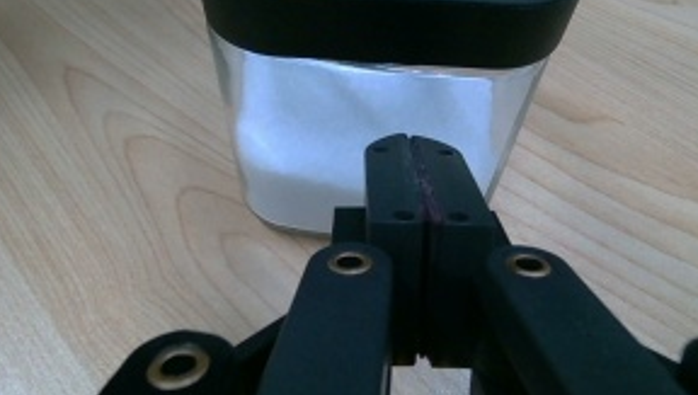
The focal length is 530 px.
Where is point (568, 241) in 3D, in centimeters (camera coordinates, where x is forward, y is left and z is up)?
(15.3, -6.4, -1.3)

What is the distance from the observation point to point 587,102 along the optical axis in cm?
18.9

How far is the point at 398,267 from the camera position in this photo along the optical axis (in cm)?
8.0

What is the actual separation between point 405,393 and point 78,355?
7.9 centimetres

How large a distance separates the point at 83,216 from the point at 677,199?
0.181 metres

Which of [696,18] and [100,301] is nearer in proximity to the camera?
[100,301]

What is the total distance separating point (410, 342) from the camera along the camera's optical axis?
3.28 inches

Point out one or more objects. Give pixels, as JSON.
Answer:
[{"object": "glass wall", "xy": [386, 115]}]

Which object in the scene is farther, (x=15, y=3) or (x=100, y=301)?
(x=15, y=3)

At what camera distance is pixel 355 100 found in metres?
0.110

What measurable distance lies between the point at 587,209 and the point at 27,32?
0.213 meters

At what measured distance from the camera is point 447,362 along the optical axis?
0.271ft

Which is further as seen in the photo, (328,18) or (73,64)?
(73,64)

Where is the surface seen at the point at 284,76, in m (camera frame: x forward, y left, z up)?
(0.101, 0.012, 0.024)

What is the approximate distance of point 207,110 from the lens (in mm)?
181

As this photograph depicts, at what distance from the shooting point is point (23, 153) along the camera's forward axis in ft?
0.548

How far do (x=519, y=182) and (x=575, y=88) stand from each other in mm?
55

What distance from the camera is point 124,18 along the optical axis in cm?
21.0
